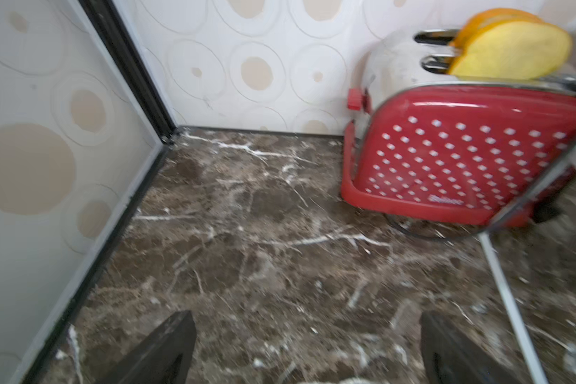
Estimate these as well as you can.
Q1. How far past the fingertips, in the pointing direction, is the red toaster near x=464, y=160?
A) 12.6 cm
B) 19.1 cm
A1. B

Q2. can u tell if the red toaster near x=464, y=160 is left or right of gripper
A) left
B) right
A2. B

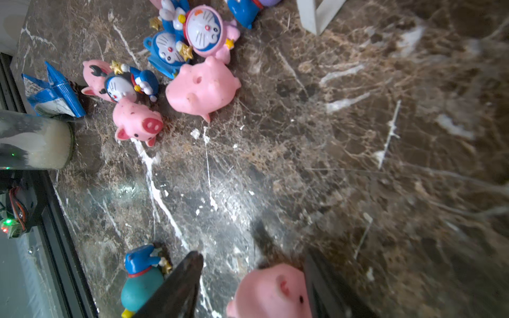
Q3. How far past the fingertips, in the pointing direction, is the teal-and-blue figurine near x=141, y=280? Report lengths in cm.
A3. 2.1 cm

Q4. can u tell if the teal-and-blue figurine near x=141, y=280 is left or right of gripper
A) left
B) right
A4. A

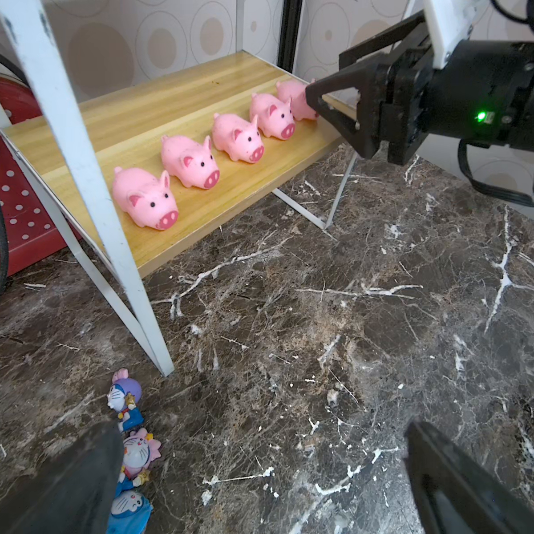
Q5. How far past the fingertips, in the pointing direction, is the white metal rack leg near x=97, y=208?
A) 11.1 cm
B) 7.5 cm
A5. B

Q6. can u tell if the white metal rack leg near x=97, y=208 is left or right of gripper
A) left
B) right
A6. A

